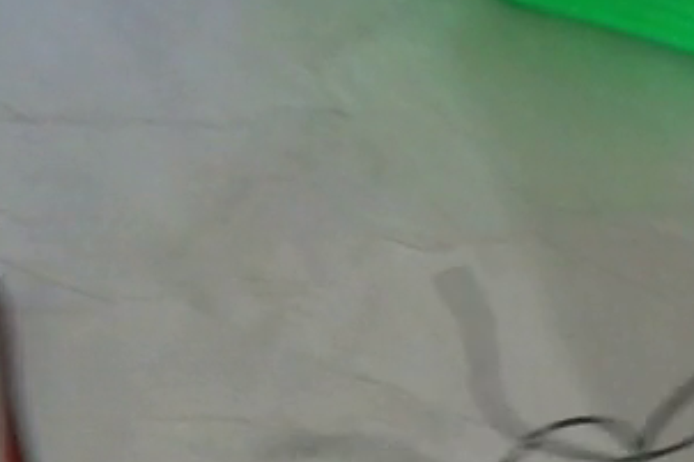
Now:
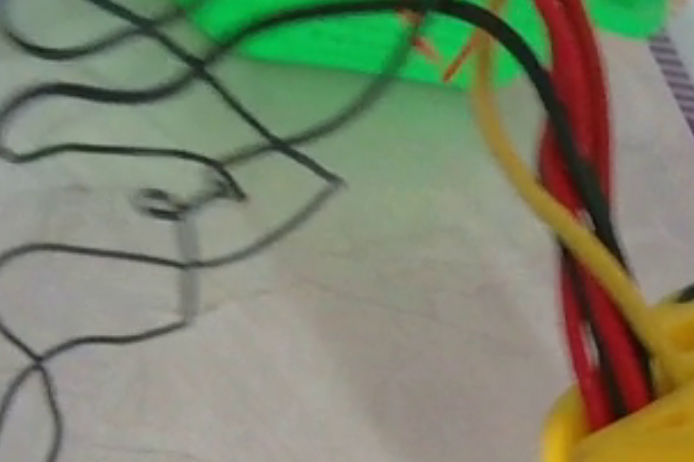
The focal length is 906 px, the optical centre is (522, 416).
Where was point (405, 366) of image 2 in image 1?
[623, 337]
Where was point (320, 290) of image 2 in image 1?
[550, 247]
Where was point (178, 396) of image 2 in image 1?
[402, 330]
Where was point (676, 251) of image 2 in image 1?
out of view
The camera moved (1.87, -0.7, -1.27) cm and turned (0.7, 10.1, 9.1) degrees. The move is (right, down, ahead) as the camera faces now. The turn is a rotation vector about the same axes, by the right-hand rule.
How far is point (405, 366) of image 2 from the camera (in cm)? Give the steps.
In image 1: (623, 337)
Lens distortion: small
Without the rotation = (623, 337) rotated by (-0.7, -10.1, -9.1) degrees = (451, 346)
Disparity in x = 451 - 405 = 46 px
Pixels from centre = 451 - 522 = -71 px
Depth = (focal length * move right - pixels from centre * move ahead) / disparity = (906 * 1.87 - (-71) * (-1.27)) / 46 = (1694.22 - 90.17) / 46 = 1604.05 / 46 = 34.9 cm
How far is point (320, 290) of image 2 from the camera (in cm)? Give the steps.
In image 1: (550, 247)
Lens distortion: small
Without the rotation = (550, 247) rotated by (-0.7, -10.1, -9.1) degrees = (363, 267)
Disparity in x = 363 - 320 = 43 px
Pixels from centre = 363 - 522 = -159 px
Depth = (focal length * move right - pixels from centre * move ahead) / disparity = (906 * 1.87 - (-159) * (-1.27)) / 43 = (1694.22 - 201.93) / 43 = 1492.29 / 43 = 34.7 cm
